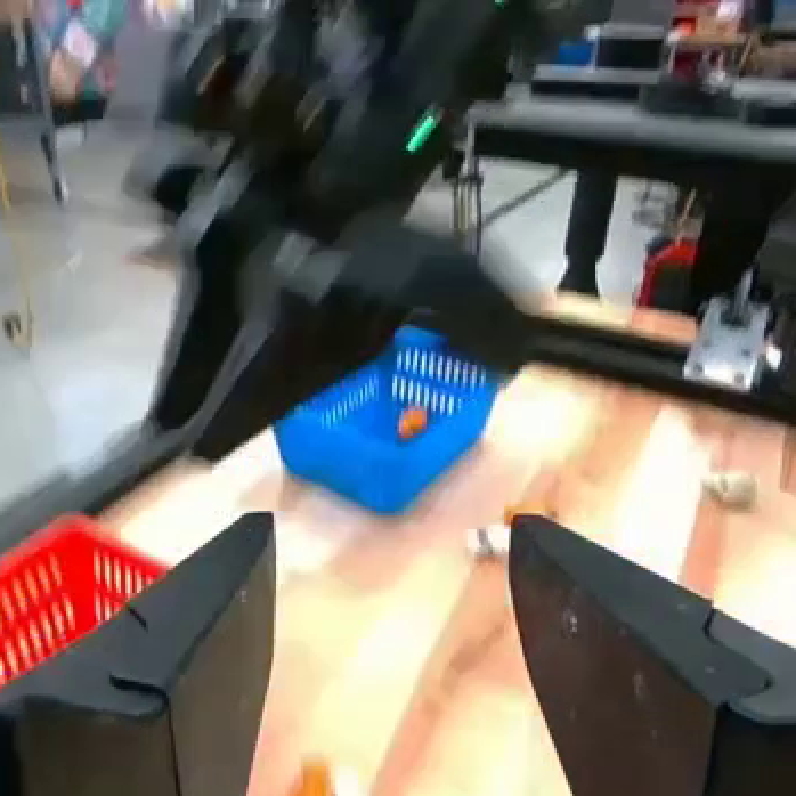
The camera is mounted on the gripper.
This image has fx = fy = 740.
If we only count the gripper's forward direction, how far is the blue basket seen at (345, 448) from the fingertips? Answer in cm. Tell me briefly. 31.6 cm from the fingertips.
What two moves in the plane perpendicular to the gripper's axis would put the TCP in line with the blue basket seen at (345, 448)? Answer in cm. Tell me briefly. Move 0.1 cm to the left and 11.4 cm down.
